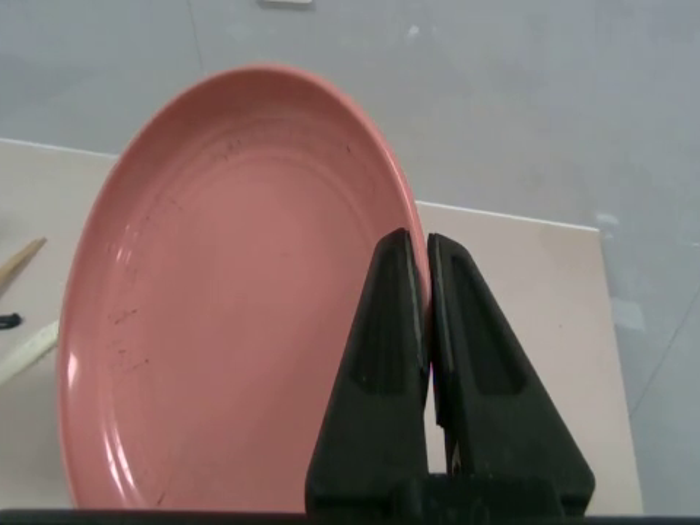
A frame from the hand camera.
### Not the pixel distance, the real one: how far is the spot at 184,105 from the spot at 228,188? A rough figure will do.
Roughly 0.03 metres

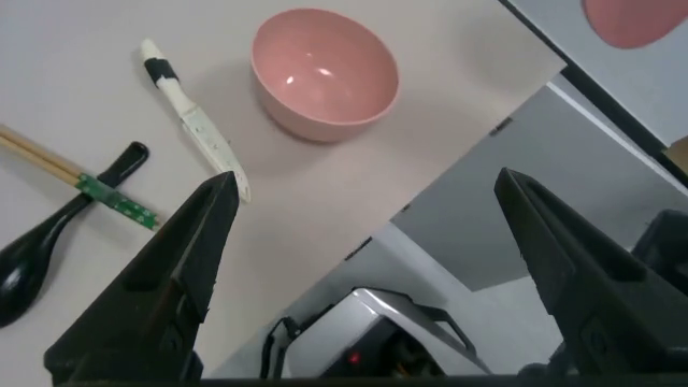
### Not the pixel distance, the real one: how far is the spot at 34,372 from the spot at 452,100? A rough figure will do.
Roughly 0.50 metres

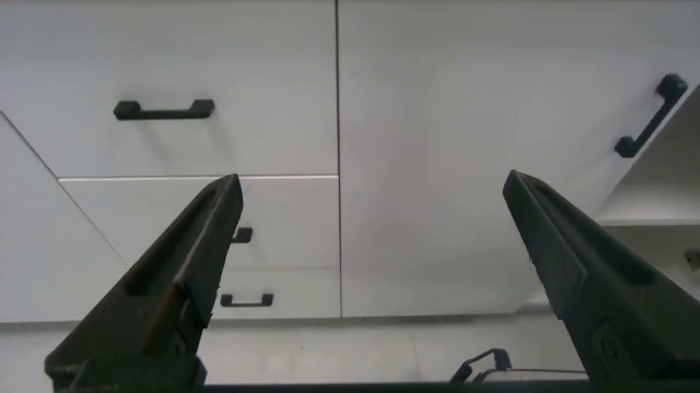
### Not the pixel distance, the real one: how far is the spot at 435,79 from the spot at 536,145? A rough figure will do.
Roughly 0.17 metres

